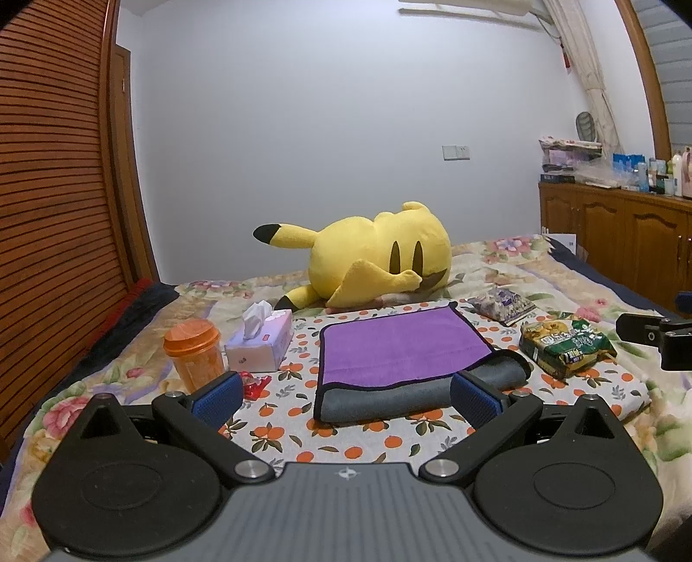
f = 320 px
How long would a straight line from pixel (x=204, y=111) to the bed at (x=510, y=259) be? 184.8 cm
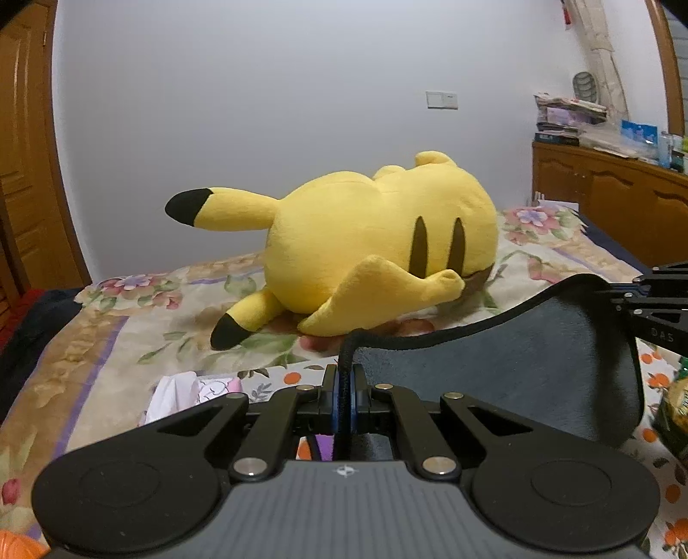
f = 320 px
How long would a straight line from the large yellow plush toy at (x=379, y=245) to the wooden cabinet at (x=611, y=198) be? 137.2 cm
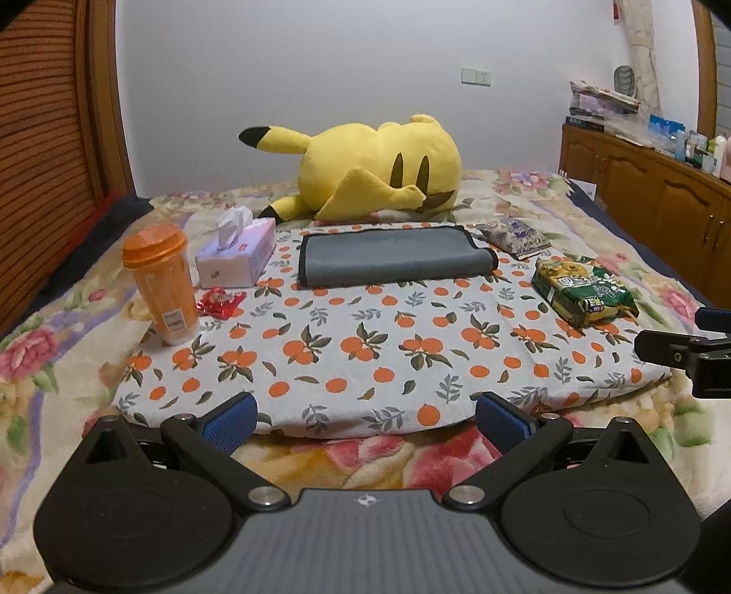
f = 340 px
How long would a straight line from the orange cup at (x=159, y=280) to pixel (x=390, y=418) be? 28.5 cm
